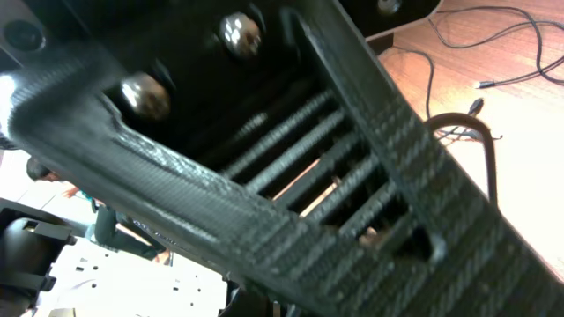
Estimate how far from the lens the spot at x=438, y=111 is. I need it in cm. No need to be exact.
53
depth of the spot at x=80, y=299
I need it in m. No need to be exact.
0.30
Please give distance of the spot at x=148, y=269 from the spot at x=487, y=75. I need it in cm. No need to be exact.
63
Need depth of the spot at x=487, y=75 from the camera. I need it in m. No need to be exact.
0.51
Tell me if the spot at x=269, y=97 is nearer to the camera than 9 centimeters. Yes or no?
yes
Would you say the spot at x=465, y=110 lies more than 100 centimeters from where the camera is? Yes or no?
no
